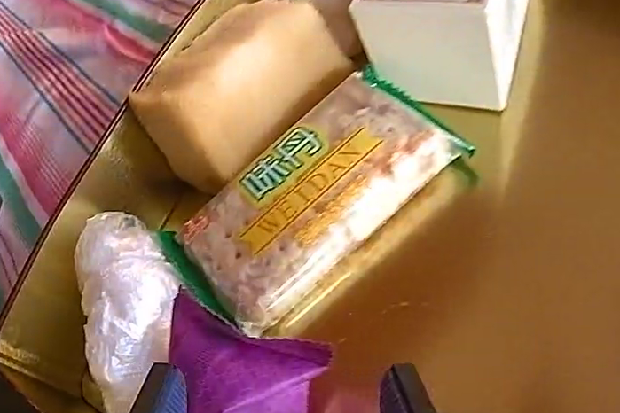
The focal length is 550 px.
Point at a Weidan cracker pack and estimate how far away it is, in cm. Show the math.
Location: (321, 206)
Edges: (213, 292), (421, 106)
Span in pixels = √((421 − 213)² + (292 − 106)²) = 279 px
Real span ≈ 9.8 cm
Depth = focal length × real span / span in pixels = 550 × 9.8 / 279 = 19.3 cm
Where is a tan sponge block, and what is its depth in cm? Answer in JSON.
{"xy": [237, 91], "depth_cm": 19.3}
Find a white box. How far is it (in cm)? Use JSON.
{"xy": [450, 3], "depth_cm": 16.4}
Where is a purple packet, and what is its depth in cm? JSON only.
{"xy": [255, 411], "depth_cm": 14.3}
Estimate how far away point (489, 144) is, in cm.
19.2
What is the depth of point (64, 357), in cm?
19.8
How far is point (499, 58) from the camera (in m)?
0.18
